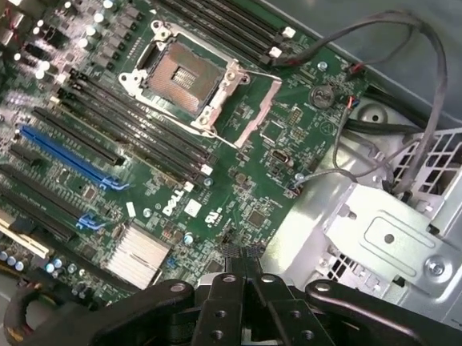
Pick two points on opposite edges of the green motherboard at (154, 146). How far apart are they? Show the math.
Physical size ≈ 28.2 cm
Edge pixels: (18, 64), (280, 223)
Apparent size = √((280 − 18)² + (223 − 64)²) = 306 px
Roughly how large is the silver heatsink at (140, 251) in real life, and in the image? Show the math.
Physical size ≈ 4.7 cm
Edge pixels: (125, 280), (150, 234)
Apparent size = √((150 − 125)² + (280 − 234)²) = 52 px
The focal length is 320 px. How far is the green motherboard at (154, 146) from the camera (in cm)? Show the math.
Distance from the camera = focal length × physical size ÷ apparent size = 320 × 28.2 ÷ 306 = 29.5 cm
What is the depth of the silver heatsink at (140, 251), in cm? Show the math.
Distance from the camera = focal length × physical size ÷ apparent size = 320 × 4.7 ÷ 52 = 28.9 cm
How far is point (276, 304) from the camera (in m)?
0.09
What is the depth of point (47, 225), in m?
0.28
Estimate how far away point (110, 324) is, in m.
0.08
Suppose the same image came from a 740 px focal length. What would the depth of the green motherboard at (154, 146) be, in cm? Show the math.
Distance from the camera = focal length × physical size ÷ apparent size = 740 × 28.2 ÷ 306 = 68.2 cm
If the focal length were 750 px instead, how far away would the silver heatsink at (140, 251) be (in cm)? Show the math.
Distance from the camera = focal length × physical size ÷ apparent size = 750 × 4.7 ÷ 52 = 67.8 cm
